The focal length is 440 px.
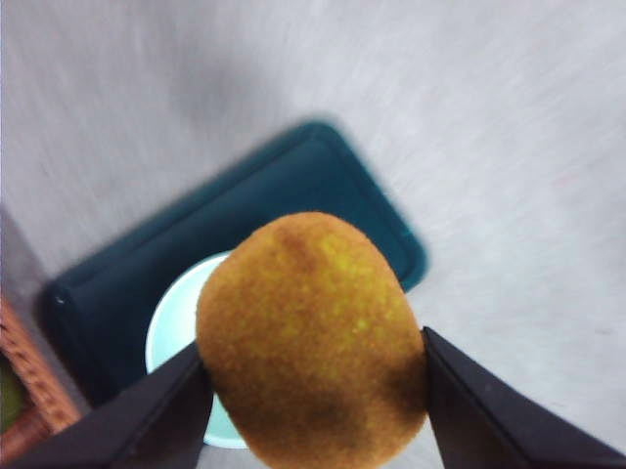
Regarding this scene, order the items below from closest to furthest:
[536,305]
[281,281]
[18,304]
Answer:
[281,281] < [18,304] < [536,305]

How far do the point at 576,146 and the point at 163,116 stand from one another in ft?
1.200

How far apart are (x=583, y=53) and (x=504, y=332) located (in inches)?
10.93

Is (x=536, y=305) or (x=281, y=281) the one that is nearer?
(x=281, y=281)

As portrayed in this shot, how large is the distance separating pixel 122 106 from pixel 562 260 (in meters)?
0.395

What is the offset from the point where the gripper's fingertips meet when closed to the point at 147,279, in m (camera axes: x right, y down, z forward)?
(-0.135, 0.005, 0.221)

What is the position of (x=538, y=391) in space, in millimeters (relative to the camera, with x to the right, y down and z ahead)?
(178, 128, 364)

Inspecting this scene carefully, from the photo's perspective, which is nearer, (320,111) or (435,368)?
(435,368)

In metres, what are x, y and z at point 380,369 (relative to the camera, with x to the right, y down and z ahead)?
(0.014, 0.031, 0.101)

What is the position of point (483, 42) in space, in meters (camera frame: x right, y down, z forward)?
(0.151, -0.179, 0.414)

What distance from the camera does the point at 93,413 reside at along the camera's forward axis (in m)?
0.082

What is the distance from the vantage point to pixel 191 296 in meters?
0.307

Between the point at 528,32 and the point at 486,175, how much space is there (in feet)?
0.491

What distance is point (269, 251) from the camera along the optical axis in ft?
0.348

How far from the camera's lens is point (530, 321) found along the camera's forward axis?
37.4 centimetres

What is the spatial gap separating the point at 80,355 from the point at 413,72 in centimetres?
35.8

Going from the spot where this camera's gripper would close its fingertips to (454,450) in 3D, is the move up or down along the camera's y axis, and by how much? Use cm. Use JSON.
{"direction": "down", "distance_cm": 2.0}

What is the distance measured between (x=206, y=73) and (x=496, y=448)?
0.372m

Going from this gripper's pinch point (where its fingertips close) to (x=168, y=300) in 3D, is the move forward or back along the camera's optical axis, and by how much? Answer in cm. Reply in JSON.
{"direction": "forward", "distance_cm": 16.5}

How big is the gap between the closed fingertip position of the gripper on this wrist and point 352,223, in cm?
25.2

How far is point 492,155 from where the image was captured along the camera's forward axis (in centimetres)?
39.6

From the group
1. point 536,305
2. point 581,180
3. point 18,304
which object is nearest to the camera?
point 18,304

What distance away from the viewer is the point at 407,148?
389 millimetres

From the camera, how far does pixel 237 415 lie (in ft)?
0.336

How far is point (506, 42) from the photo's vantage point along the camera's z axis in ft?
1.366

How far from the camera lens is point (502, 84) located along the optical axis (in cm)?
40.9

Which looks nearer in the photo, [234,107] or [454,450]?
[454,450]
